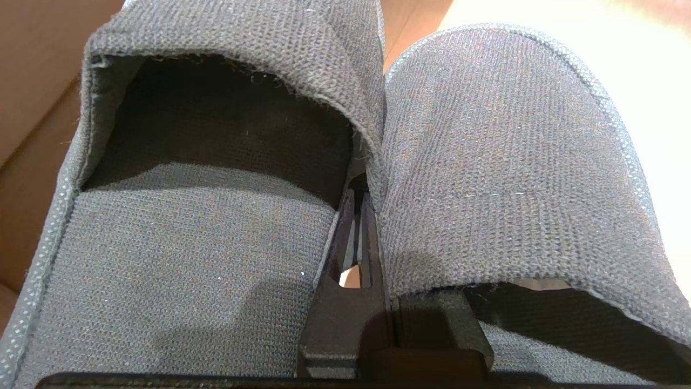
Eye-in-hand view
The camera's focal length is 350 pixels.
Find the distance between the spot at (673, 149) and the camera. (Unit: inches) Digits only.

26.9

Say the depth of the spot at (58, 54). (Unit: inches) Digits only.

27.4

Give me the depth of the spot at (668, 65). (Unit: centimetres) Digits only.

72.8

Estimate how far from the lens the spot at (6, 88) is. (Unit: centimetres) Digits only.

64.2

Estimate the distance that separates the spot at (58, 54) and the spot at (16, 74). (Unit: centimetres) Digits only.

8.5

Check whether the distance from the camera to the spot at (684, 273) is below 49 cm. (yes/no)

no

